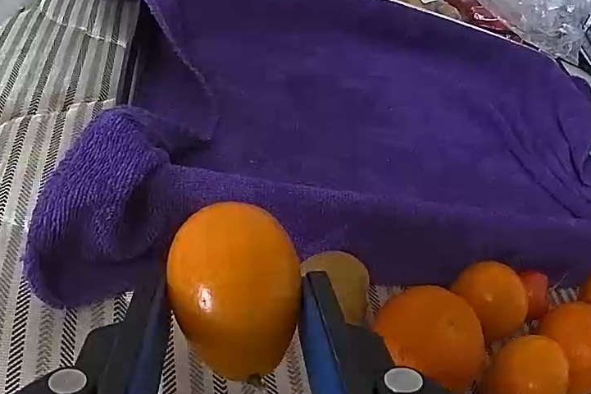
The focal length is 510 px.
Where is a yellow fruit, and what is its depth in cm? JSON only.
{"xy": [234, 267], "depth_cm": 10.5}
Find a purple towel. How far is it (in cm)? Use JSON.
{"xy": [411, 140], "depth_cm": 26.1}
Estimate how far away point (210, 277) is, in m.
0.10
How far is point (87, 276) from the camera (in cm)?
14.8
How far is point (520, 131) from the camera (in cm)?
29.6
